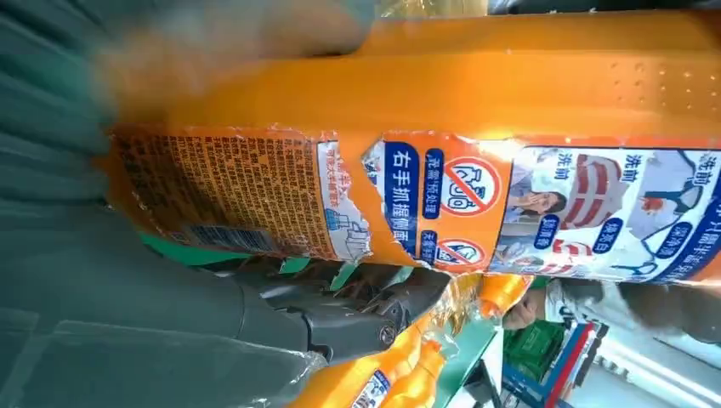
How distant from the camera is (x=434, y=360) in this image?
463 mm

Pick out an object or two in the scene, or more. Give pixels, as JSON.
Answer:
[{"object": "held bottle", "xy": [476, 127]}]

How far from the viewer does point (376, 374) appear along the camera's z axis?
346mm
